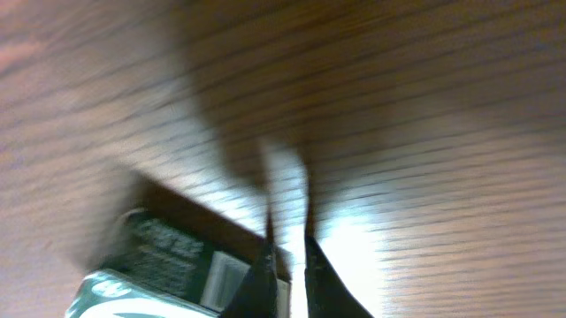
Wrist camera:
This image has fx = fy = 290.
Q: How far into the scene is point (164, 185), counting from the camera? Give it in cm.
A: about 8.7 centimeters
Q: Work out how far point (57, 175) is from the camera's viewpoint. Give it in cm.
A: about 8.8 centimeters
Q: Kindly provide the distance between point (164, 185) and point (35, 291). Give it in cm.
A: about 9.9 centimeters
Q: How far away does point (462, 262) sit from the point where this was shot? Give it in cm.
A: about 9.6 centimeters
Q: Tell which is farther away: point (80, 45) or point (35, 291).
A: point (35, 291)
